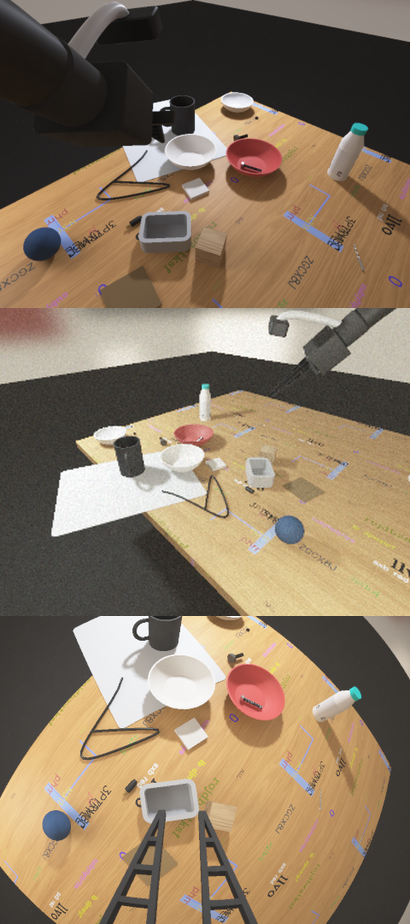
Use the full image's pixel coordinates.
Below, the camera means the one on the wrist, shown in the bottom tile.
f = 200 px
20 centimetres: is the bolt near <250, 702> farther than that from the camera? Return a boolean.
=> true
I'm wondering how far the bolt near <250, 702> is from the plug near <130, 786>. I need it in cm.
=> around 30.2 centimetres
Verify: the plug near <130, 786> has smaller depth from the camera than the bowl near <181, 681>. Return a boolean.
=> true
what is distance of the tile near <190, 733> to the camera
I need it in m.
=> around 0.371 metres
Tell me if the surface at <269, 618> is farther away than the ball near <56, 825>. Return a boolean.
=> true
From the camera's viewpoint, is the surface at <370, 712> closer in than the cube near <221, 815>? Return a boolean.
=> false
